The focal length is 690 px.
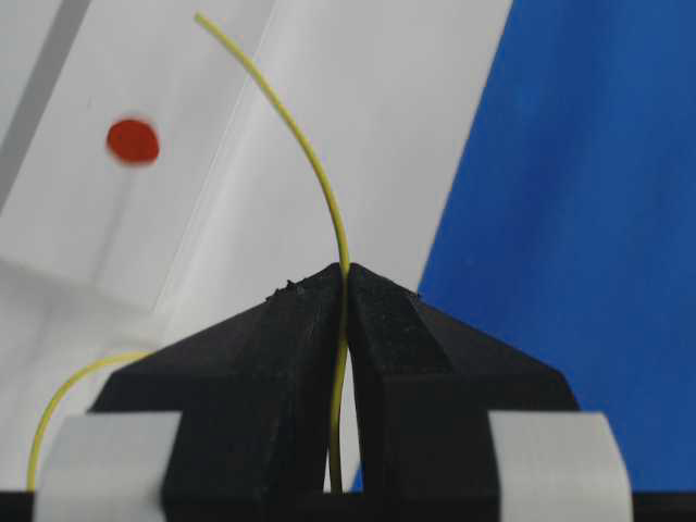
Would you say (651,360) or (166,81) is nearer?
(166,81)

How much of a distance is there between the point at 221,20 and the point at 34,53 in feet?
0.21

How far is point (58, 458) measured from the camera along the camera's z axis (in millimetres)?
67

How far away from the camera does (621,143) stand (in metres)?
0.29

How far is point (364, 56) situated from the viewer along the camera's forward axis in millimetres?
258

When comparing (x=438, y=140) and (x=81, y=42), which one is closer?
(x=81, y=42)

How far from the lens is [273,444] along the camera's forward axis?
67 mm

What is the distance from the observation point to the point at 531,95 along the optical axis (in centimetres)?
28.6

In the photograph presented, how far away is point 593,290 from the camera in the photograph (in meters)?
0.29

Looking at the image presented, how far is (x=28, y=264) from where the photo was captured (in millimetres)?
217

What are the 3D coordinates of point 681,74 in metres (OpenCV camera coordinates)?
(0.150, -0.079, 0.299)

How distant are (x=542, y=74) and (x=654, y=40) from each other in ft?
0.18

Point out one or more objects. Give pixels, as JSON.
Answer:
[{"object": "thin yellow solder", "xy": [317, 169]}]

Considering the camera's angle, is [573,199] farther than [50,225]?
Yes

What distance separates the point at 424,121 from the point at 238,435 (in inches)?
8.36

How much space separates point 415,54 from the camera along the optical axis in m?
0.26

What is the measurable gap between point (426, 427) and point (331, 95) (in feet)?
0.66

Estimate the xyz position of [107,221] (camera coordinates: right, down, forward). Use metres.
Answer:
(-0.074, -0.011, 0.223)
